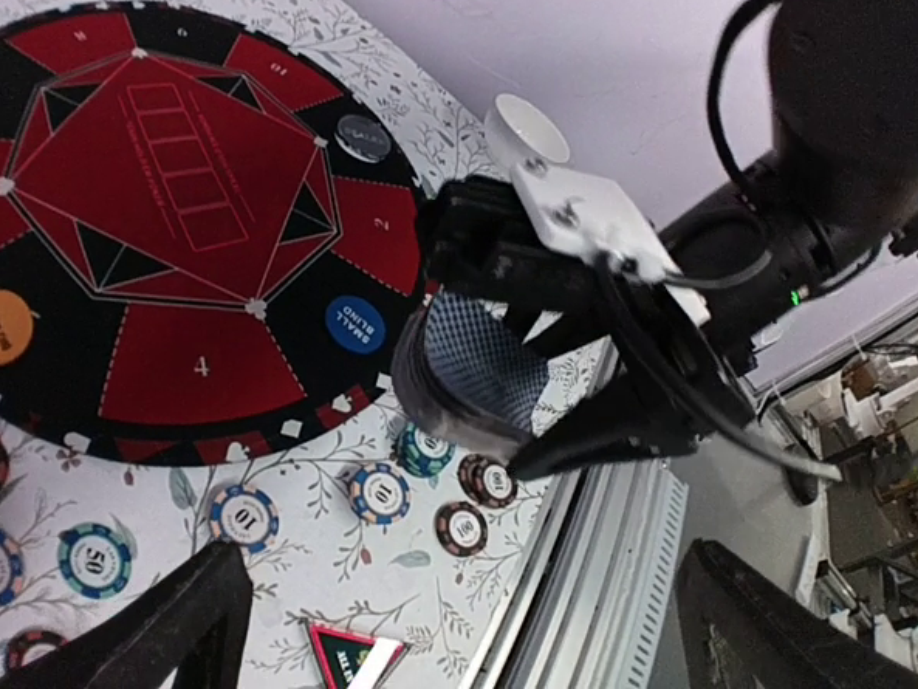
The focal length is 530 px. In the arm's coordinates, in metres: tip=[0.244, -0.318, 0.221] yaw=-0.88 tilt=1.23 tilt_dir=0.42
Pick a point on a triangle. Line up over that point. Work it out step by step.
Triangle: at (101, 248)
Where the gripper would land: (219, 616)
Error right in the image ≈ -0.136 m
Error up in the image ≈ 0.195 m
Image right, in the arm's axes = (cos(yaw), sin(yaw)) = (cos(-0.88), sin(-0.88)) = (0.637, -0.771)
Image up, in the arm's axes = (-sin(yaw), cos(yaw)) = (0.771, 0.637)
Move = error right * image right + error up * image up = -0.136 * (0.637, -0.771) + 0.195 * (0.771, 0.637) = (0.064, 0.229) m
Goal = tip + move = (0.244, -0.318) + (0.064, 0.229) = (0.308, -0.089) m
Distance to move = sqrt(0.064^2 + 0.229^2) = 0.238 m
Lined up before moving (within 0.02 m)? 0.238 >= 0.02, so no
